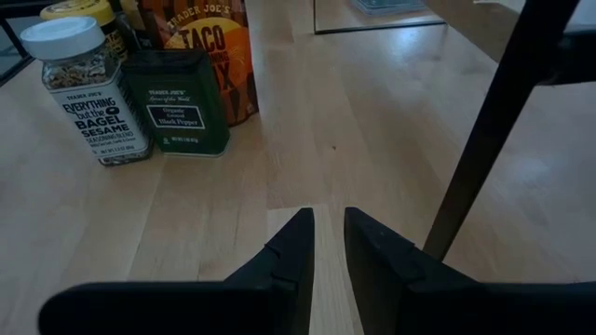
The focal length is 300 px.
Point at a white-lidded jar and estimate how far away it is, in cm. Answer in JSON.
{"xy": [62, 41], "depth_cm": 18.7}
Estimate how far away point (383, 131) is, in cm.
27.5
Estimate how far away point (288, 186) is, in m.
0.233
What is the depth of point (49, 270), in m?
0.192
